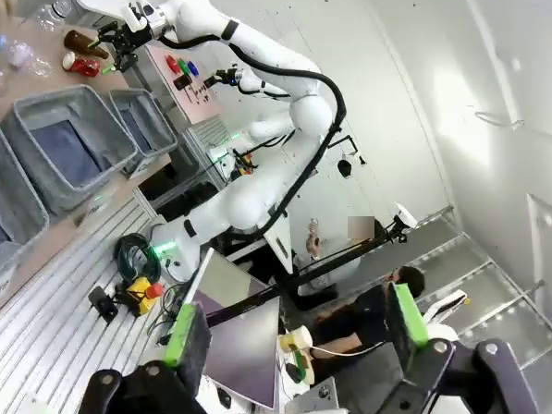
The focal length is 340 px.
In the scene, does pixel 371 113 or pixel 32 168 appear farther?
pixel 371 113

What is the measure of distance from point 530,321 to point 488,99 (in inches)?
73.69

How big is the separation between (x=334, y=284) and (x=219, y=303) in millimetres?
1739

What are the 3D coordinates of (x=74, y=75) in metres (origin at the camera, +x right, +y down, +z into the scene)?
(-0.569, -0.374, 0.776)

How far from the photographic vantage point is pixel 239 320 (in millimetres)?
1110

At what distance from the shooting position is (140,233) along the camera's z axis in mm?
1023

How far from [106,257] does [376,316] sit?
5.188 feet

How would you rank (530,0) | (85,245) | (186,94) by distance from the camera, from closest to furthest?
(85,245) → (530,0) → (186,94)

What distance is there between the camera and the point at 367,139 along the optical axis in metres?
3.526

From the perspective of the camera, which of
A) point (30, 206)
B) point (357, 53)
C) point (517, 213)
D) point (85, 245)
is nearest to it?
point (30, 206)

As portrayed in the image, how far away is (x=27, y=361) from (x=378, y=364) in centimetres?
283.7

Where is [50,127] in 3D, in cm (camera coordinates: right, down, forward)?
(-49.9, -17.9, 61.0)

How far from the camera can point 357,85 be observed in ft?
10.858

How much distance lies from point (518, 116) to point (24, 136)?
7.757ft

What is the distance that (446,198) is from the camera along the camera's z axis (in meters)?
3.800

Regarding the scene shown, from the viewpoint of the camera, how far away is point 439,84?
2.651m

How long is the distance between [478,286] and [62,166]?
3.272 meters

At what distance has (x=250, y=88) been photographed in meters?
1.985

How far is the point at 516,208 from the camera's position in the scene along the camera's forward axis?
223.2 cm

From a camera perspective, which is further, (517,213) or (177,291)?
(517,213)

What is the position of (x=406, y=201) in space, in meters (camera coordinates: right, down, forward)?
(1.566, -0.066, 3.828)

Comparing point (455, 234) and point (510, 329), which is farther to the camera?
point (455, 234)

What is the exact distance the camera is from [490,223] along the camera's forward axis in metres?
2.861
